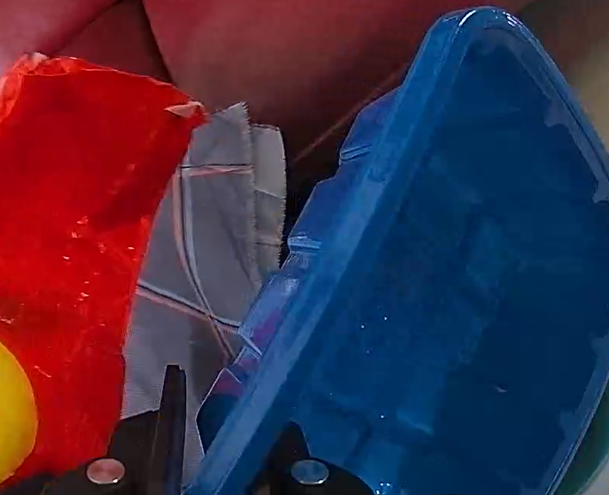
Is the camera more than 400 mm away from the surface at <540, 367>? -> No.
What is the distance between the camera and the surface at <8, 244>? Roughly is fine. Reply in plain English. -> Depth: 124 mm.
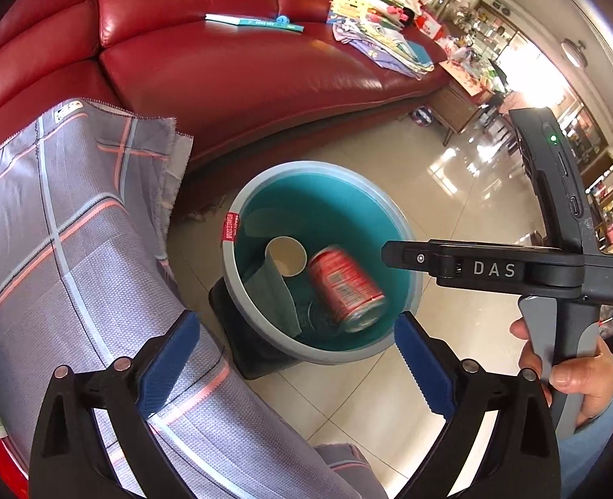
Is the camera more than 300 mm away from the surface at <118, 246>? -> No.
What is the distance between the camera and the surface at <235, 127>? Roughly is fine. Reply in plain English. -> Depth: 382 mm.
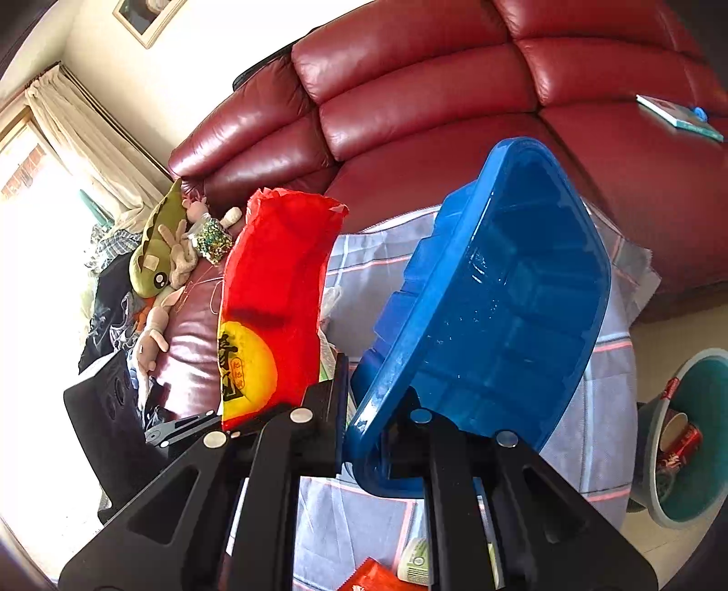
Is the camera more than 27 mm away from the surface at <463, 437>? -> Yes.
What is the distance between the camera and the surface at <285, 274>? Roughly is fine. Reply in plain English. -> Depth: 179 mm.
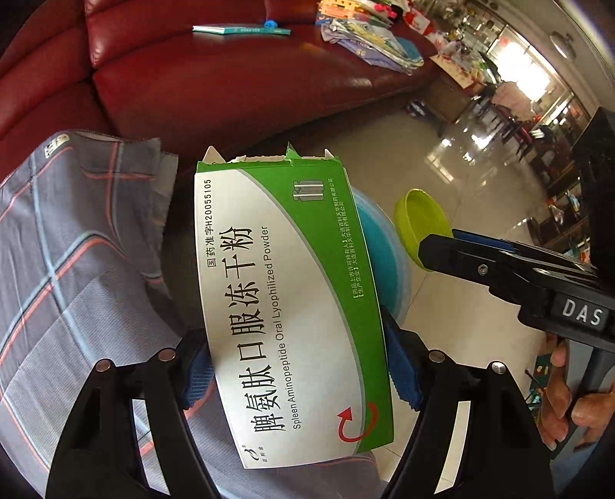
Is the camera more than 300 mm away from the surface at <331, 83>? -> Yes.
What is the distance between the camera and the surface at <363, 256>? Roughly is fine. Reply in plain English. -> Depth: 98 mm.
